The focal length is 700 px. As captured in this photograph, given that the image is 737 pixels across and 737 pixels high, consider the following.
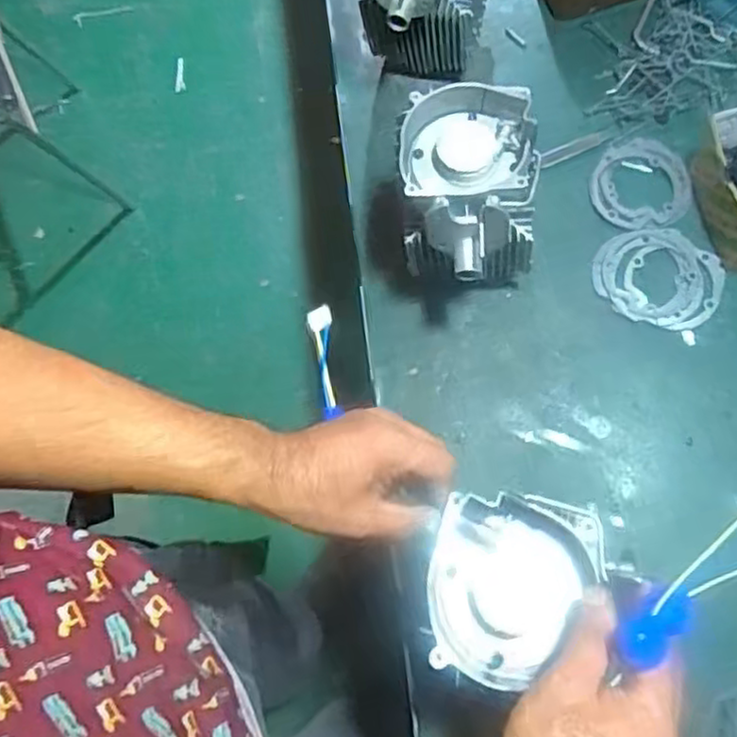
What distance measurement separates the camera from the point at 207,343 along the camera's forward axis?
1570 millimetres

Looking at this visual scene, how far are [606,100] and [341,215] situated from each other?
87.4cm

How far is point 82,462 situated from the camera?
423mm

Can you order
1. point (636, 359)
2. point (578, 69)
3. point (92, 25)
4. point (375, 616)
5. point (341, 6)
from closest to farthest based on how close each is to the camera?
1. point (636, 359)
2. point (578, 69)
3. point (341, 6)
4. point (375, 616)
5. point (92, 25)

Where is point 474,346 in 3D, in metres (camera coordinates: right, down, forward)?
(0.112, -0.025, 0.724)

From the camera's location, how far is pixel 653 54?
778 mm

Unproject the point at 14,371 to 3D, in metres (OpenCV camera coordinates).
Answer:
(-0.186, -0.002, 0.406)

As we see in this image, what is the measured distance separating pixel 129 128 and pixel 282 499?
1539 mm

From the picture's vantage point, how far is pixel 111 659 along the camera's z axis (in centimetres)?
33.4

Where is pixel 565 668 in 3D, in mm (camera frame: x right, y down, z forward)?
(113, 167, 409)

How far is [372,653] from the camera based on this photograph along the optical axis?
4.224 ft

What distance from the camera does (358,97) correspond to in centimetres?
84.6

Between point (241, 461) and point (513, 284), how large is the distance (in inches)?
15.14

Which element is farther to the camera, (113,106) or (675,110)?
(113,106)

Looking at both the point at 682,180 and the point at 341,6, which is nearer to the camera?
the point at 682,180

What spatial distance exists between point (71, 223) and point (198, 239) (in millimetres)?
296

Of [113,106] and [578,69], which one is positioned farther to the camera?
[113,106]

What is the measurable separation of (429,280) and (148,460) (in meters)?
0.40

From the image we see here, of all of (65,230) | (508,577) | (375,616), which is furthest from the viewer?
(65,230)

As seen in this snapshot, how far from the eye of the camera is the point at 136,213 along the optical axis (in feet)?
5.48

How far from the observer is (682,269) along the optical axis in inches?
27.61

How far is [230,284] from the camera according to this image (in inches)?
63.11

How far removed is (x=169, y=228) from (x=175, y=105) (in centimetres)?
33.7
